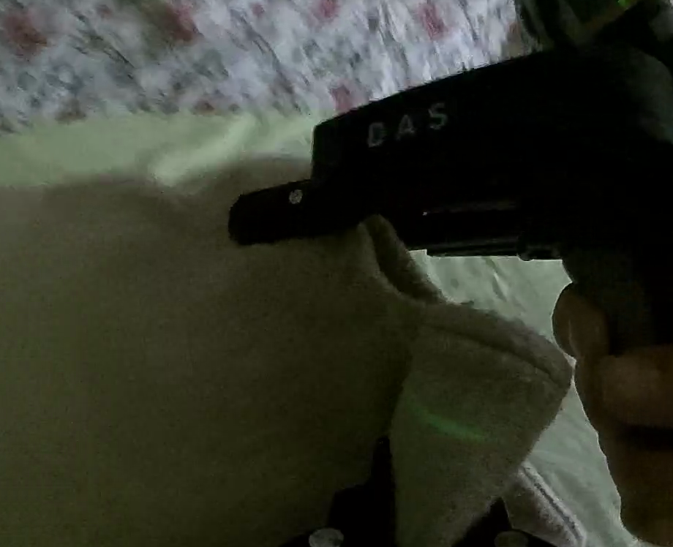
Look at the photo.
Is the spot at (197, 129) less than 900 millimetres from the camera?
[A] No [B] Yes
B
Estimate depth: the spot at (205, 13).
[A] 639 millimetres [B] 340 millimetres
B
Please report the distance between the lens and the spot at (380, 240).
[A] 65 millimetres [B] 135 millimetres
B
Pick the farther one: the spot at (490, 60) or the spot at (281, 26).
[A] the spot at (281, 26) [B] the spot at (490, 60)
B
